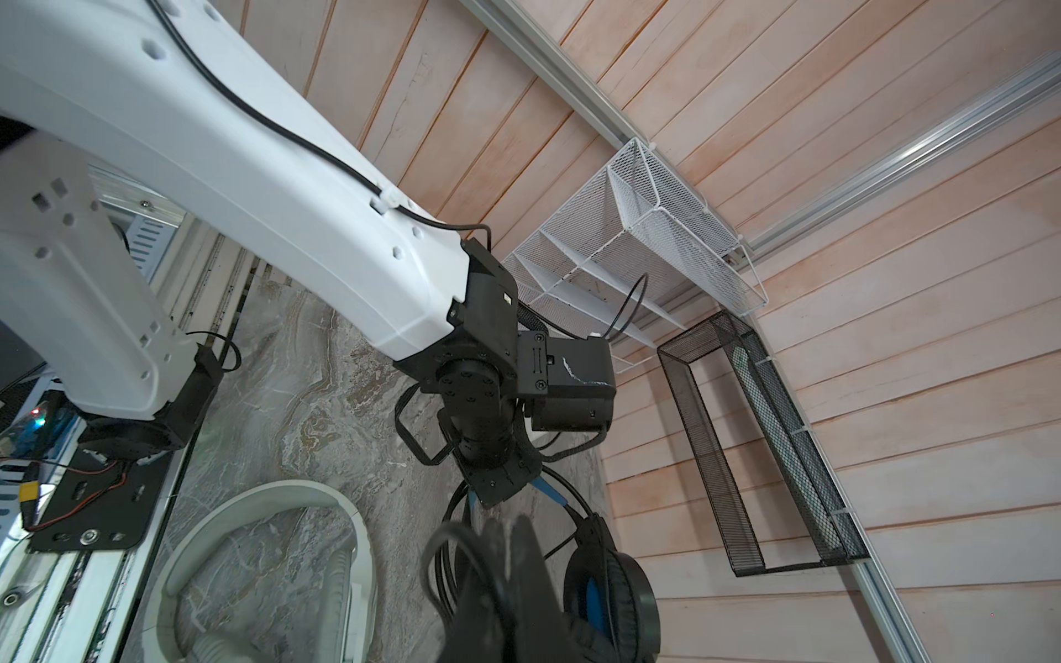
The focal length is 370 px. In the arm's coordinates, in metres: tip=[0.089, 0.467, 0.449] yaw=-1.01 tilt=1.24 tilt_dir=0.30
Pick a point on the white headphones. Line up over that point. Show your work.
White headphones: at (348, 597)
Where the gripper would land: (225, 622)
Offset right in the image ≈ 0.085 m
Offset up in the image ≈ 0.016 m
Image right, in the arm's axes = (cos(yaw), sin(yaw)) = (cos(-1.01), sin(-1.01)) = (0.532, -0.847)
Image up, in the arm's axes = (-sin(yaw), cos(yaw)) = (0.847, 0.532)
Move = offset right × image right + offset up × image up = 0.085 × (0.532, -0.847) + 0.016 × (0.847, 0.532) = (0.059, -0.063) m
New position = tip + move = (0.089, 0.467) + (0.059, -0.063) = (0.148, 0.404) m
Distance to move = √(0.059² + (-0.063)²) = 0.086 m
Lined up to begin with (within 0.02 m)? 0.086 ≥ 0.02, so no
